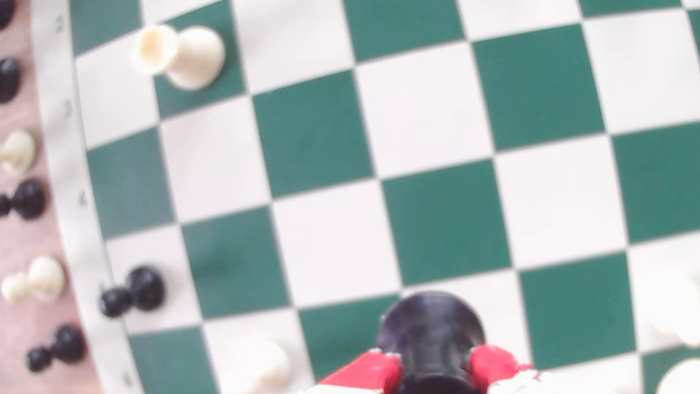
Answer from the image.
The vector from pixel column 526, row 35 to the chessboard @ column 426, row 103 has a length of 4 cm.
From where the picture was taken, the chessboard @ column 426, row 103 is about 20 cm away.
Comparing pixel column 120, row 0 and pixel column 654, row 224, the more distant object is pixel column 120, row 0.
